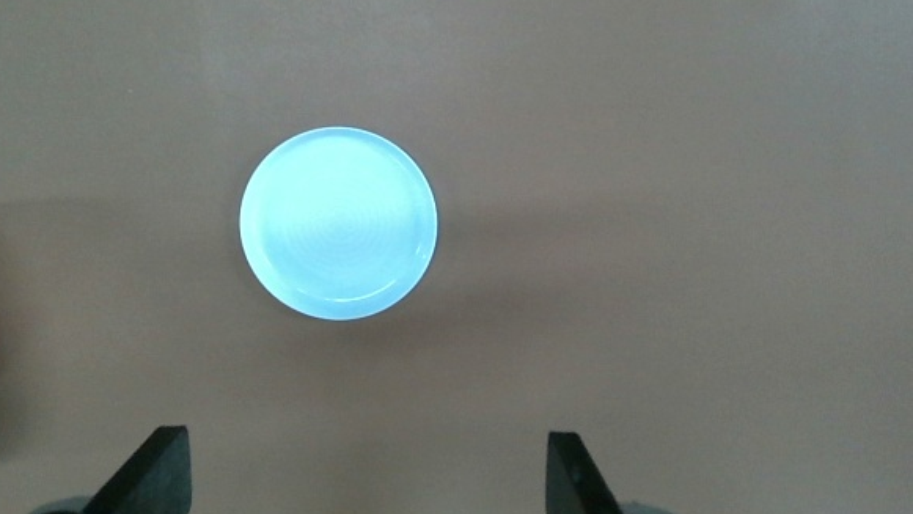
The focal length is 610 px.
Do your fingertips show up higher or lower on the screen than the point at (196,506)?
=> Higher
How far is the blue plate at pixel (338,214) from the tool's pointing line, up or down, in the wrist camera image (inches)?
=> Up: 0.8 inches
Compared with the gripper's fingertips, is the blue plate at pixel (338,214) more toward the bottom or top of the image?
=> Top
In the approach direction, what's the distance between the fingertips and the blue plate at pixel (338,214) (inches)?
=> About 16.9 inches
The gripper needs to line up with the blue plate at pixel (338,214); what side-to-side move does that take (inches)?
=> Left: 2.3 inches
